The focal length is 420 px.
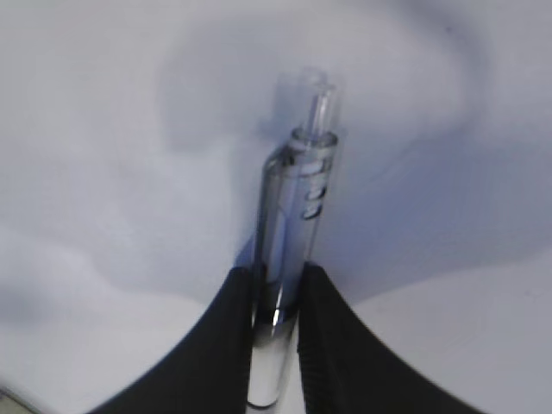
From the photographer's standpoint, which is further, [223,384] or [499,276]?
[499,276]

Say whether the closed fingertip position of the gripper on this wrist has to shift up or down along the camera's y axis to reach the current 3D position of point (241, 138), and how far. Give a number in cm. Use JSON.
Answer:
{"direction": "up", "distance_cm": 3.8}

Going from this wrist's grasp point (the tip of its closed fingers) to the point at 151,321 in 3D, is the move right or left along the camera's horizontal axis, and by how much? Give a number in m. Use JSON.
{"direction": "left", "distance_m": 0.038}

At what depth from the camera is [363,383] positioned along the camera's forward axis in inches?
2.62

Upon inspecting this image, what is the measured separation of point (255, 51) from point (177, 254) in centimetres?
6.0

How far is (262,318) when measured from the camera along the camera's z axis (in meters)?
0.115

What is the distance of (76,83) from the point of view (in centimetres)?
10.1

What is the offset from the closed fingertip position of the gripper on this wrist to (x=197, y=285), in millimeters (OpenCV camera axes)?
(-22, 2, 3)

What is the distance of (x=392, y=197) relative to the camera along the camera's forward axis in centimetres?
10.7

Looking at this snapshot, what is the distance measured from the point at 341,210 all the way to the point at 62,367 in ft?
0.361

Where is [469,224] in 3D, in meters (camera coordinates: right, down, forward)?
(0.049, 0.009, 0.108)

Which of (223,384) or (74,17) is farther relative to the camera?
(74,17)

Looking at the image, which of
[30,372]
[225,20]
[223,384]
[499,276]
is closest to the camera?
[223,384]

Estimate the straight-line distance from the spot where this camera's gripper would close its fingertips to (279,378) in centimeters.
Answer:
3.2

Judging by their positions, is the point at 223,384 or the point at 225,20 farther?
the point at 225,20

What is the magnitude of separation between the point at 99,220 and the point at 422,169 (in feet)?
0.283

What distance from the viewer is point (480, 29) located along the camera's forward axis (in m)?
0.089

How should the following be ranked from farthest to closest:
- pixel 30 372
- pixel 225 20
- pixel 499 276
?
1. pixel 30 372
2. pixel 499 276
3. pixel 225 20

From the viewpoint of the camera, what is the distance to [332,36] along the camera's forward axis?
0.302 feet

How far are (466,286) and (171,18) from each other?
101 millimetres

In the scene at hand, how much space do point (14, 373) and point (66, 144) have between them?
93 millimetres

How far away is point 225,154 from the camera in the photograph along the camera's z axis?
0.106 meters

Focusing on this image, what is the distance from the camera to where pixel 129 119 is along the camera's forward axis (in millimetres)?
104

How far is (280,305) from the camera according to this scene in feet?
0.370

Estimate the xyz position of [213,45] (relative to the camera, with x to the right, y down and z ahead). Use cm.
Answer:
(-1.4, -3.2, 9.5)

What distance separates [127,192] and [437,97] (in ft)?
0.265

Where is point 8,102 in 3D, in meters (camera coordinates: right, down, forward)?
(-0.066, -0.022, 0.105)
